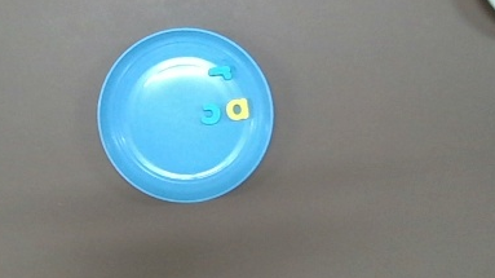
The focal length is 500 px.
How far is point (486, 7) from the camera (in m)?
0.58
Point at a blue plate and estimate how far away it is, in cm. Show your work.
Pixel: (184, 111)
Endpoints: (98, 115), (273, 115)
Apparent span = 273 - 98 = 175 px
Physical span ≈ 19.8 cm
Depth = focal length · physical span / apparent span = 500 · 19.8 / 175 = 56.6 cm
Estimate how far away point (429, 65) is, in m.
0.59
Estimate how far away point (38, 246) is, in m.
0.60
